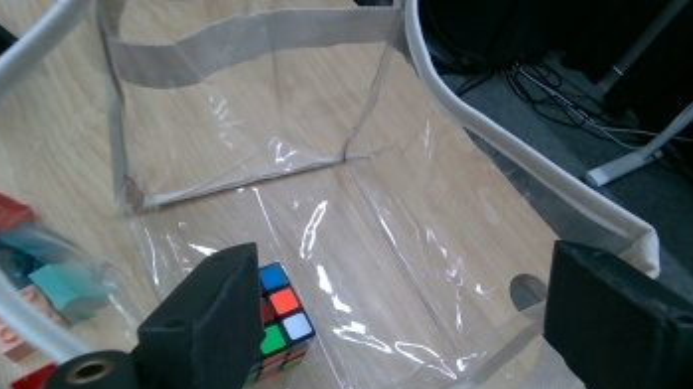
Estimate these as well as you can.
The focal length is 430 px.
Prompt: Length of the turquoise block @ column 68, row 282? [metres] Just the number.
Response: 0.041

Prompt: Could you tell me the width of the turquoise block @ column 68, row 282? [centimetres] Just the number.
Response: 2.8

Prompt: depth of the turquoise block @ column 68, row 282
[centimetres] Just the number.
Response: 26.7

